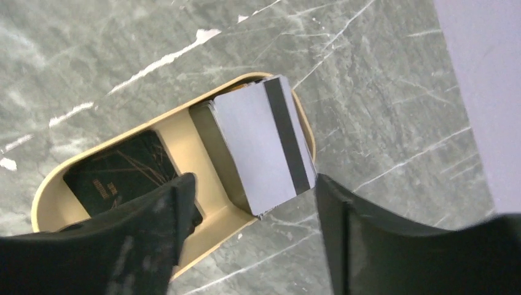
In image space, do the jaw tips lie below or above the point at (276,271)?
above
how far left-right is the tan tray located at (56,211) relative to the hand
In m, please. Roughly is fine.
left 0.13
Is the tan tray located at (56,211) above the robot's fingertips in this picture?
no
